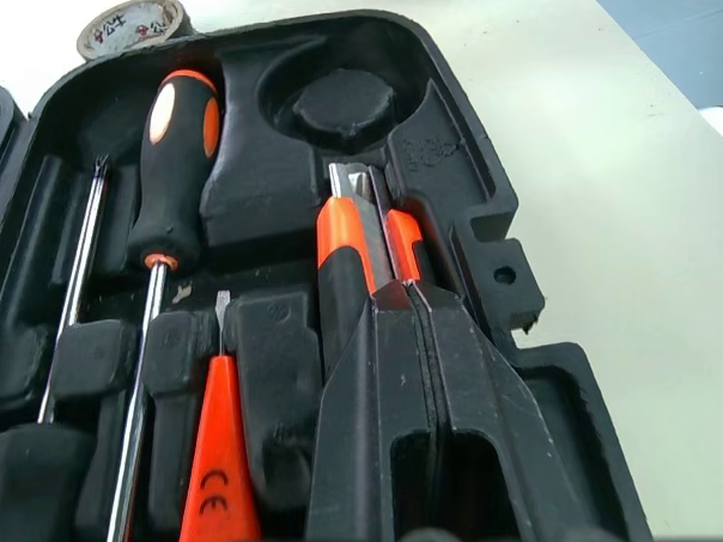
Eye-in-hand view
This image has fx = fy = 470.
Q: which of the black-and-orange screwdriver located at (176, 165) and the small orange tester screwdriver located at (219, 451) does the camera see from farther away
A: black-and-orange screwdriver
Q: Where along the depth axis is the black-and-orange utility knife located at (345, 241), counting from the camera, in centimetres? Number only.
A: 11.3
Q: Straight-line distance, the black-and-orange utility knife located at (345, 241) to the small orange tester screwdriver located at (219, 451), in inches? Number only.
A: 2.1
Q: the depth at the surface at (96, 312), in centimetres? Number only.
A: 13.8
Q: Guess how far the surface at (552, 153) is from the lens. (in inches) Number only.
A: 6.3
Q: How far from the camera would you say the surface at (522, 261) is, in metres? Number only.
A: 0.106
